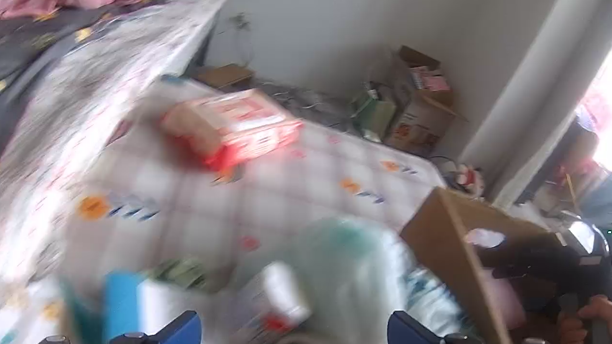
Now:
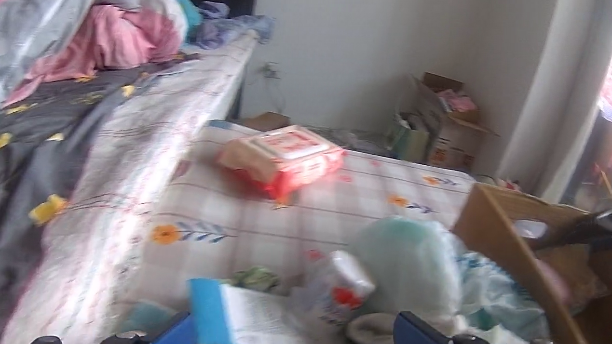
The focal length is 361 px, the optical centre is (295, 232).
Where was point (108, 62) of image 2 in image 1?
[70, 1]
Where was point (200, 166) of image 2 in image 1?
[143, 127]
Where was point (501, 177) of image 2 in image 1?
[463, 162]
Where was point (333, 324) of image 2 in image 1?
[257, 338]
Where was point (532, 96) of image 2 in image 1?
[509, 89]
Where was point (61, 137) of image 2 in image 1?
[2, 86]
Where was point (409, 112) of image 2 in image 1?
[380, 82]
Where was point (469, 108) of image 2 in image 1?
[441, 88]
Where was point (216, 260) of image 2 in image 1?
[144, 242]
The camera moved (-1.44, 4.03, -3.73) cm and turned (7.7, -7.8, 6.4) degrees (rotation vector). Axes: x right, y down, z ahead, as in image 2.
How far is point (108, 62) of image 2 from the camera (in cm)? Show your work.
Same point in image 1: (70, 1)
Lens distortion: too large to triangulate
Depth ≈ 83.9 cm
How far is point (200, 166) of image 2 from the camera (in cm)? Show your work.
Same point in image 1: (143, 127)
Lens distortion: too large to triangulate
Depth ≈ 54.2 cm
